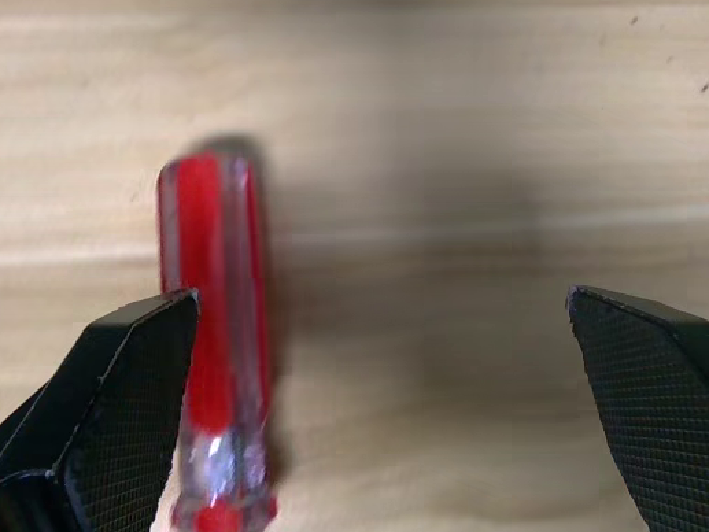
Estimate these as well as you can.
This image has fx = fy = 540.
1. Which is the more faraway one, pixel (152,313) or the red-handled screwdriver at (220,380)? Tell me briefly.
Farther: the red-handled screwdriver at (220,380)
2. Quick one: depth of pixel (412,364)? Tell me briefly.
About 13.8 centimetres from the camera.
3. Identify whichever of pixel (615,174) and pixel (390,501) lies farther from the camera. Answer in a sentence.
Pixel (615,174) is further away.
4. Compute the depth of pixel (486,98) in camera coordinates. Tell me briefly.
15.5 centimetres or so.
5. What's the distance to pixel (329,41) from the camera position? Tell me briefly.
Estimated at 15.4 centimetres.
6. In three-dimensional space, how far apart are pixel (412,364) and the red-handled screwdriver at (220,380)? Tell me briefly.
Looks like 4.8 centimetres.
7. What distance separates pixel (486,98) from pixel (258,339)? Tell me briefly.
Roughly 9.3 centimetres in a straight line.
